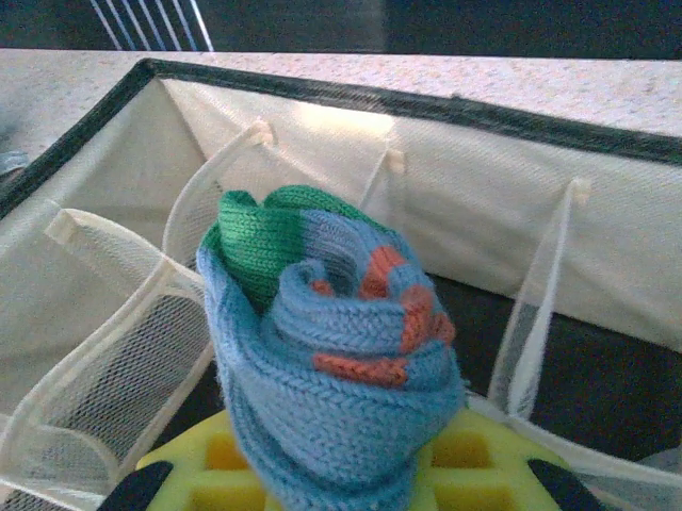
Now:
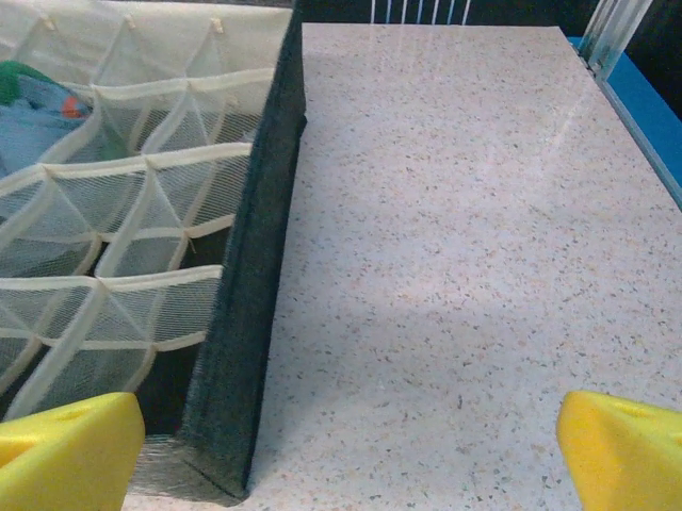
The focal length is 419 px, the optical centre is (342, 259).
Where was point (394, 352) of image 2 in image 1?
out of view
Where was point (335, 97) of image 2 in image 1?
out of view
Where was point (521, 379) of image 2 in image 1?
out of view
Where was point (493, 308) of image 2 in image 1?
out of view
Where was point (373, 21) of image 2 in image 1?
out of view
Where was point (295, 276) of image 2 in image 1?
out of view
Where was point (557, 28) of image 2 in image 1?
out of view
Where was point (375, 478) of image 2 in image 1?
out of view
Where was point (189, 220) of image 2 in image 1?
out of view
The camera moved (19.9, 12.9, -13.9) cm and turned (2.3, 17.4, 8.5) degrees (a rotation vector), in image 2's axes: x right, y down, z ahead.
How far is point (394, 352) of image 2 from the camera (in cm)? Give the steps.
Match in image 1: out of view, so can't triangulate
Estimated depth ≈ 25.2 cm
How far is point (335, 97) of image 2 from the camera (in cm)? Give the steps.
Match in image 1: out of view, so can't triangulate
Estimated depth ≈ 40.7 cm
